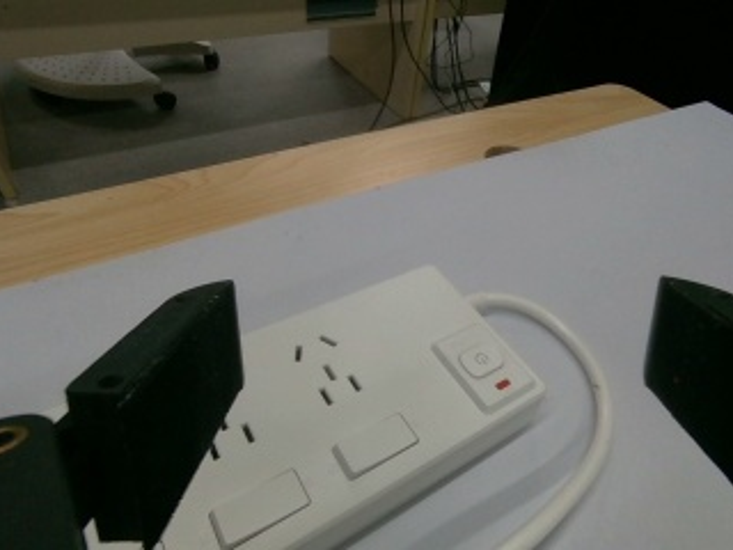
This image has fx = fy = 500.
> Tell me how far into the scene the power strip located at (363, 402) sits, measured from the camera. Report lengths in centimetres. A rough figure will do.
approximately 19 cm
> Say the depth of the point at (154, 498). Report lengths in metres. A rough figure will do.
approximately 0.07 m
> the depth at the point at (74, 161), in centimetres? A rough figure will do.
approximately 143 cm
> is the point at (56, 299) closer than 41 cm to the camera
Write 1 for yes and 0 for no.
1
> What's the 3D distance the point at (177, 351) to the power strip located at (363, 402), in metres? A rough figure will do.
approximately 0.13 m
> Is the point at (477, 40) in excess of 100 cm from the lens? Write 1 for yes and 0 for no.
1
